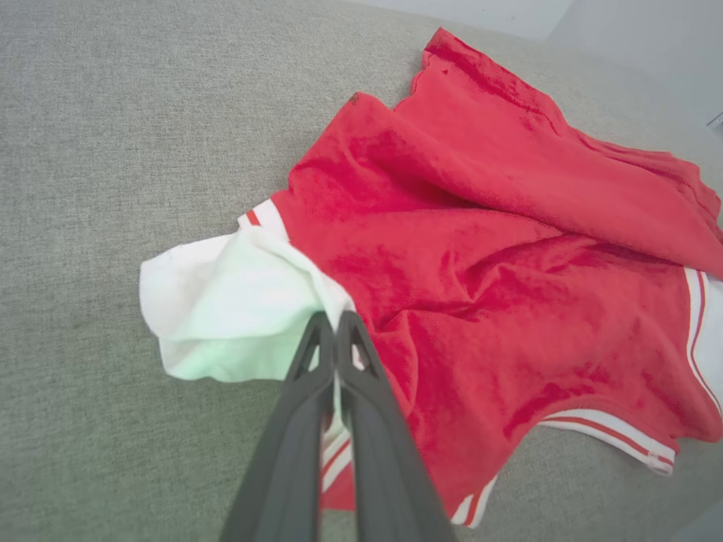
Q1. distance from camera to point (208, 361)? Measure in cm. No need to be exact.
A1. ~12 centimetres

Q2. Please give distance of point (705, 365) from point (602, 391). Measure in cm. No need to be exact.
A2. ~10 centimetres

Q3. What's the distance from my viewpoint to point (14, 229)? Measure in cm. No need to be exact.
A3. ~14 centimetres

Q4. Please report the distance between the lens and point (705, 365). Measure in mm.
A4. ~231 millimetres

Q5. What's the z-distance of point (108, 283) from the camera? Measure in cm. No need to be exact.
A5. ~14 centimetres

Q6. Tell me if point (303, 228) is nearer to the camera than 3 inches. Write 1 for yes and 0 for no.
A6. 0

